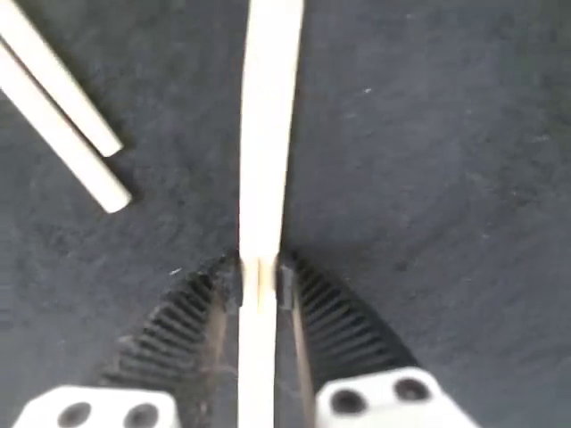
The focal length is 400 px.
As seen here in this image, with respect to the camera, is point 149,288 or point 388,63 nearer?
point 388,63

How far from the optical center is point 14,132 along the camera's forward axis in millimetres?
102

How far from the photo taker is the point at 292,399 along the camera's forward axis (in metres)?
0.147

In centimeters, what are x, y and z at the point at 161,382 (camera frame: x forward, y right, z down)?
(8.3, -2.4, 3.6)

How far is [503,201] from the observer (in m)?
0.110

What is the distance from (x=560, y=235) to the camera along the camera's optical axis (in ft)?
0.377

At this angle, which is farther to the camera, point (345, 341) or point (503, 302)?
point (503, 302)

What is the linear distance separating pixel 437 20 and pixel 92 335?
0.132 meters

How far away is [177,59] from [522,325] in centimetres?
12.8

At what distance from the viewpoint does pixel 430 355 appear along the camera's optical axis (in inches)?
5.32

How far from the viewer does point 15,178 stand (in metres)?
0.107

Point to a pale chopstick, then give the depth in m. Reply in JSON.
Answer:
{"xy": [267, 133], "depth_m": 0.100}

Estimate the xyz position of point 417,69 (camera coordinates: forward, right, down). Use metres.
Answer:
(0.095, 0.032, -0.032)

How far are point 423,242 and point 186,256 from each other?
0.068 metres

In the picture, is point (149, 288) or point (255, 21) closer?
point (255, 21)

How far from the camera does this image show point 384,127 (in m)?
0.101

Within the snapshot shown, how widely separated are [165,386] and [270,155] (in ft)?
0.188

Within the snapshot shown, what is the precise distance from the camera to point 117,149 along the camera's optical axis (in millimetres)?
100
